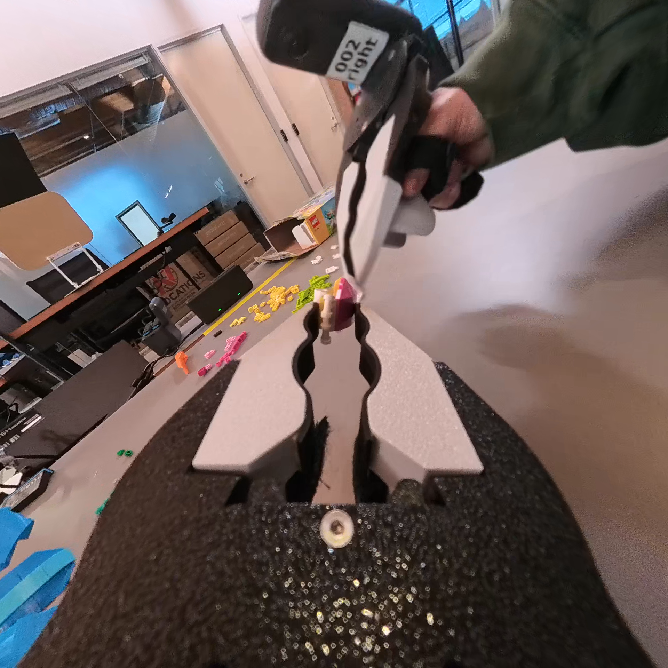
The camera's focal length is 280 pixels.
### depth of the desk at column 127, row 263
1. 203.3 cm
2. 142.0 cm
2. 142.0 cm

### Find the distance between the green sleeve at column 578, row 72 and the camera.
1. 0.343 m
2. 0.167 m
2. 0.167 m

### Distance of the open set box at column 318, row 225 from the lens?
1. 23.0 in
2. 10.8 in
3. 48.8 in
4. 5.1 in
1. 23.0 in

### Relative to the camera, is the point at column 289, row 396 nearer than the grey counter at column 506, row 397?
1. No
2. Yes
2. Yes

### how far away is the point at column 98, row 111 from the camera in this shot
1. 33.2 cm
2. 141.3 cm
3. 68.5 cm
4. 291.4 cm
4. 291.4 cm

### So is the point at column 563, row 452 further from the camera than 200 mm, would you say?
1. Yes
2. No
2. No

